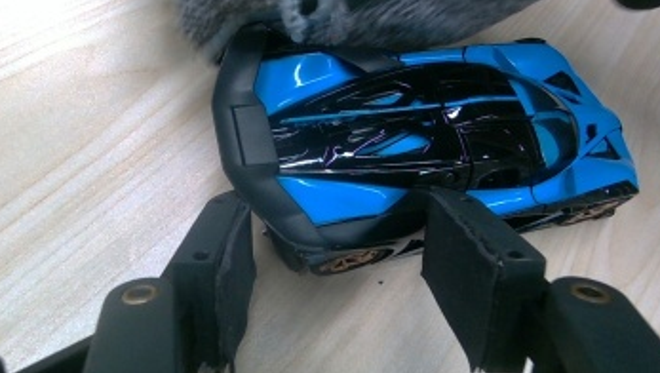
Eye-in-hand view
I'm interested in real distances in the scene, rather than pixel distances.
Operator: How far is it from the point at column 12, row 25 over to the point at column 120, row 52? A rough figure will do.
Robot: Approximately 37 mm.
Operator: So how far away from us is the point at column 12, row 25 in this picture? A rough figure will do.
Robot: Approximately 134 mm.
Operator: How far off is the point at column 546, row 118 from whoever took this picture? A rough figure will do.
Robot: Approximately 142 mm.
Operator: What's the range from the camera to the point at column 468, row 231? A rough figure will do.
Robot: Approximately 78 mm.
